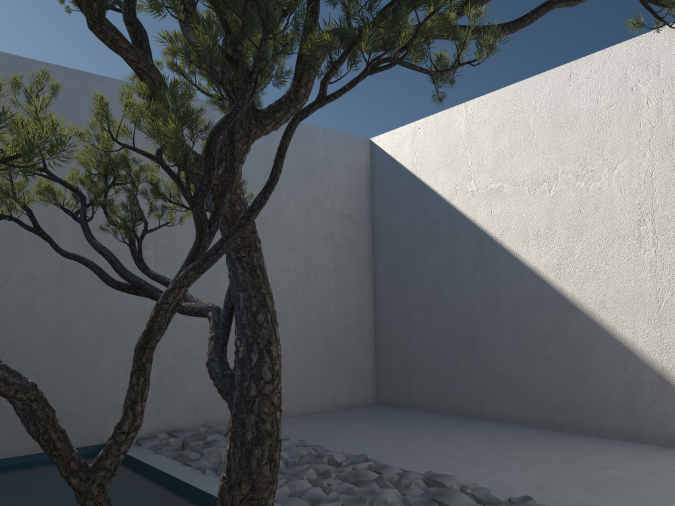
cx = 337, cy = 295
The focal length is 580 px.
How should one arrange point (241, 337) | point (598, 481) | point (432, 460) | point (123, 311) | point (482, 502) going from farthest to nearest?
point (123, 311), point (432, 460), point (598, 481), point (482, 502), point (241, 337)

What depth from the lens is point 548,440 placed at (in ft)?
13.3

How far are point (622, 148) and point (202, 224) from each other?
12.1ft

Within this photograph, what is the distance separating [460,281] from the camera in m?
5.14

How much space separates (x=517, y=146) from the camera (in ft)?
15.4

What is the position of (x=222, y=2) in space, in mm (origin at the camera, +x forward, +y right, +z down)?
(1104, -218, -554)

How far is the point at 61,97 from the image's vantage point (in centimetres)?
421

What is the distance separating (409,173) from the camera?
18.5 feet

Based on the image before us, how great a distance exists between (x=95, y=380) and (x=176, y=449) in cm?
84

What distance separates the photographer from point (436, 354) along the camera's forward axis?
5354mm

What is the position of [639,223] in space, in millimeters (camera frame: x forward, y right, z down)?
(3956, 2046, -486)

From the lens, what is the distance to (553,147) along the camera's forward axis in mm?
4456

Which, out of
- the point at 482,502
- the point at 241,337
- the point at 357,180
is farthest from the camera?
the point at 357,180

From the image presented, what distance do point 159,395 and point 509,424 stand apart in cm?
279

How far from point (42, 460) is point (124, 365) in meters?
0.83

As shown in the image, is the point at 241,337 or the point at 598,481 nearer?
the point at 241,337

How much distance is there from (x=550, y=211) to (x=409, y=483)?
8.28 feet

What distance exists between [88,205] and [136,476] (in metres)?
1.97

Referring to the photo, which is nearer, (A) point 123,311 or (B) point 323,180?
(A) point 123,311

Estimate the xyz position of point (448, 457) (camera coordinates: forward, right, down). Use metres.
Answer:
(3.62, 0.69, 1.01)

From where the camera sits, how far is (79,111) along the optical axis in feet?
14.1

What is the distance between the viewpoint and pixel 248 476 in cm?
162

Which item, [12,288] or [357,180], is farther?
[357,180]
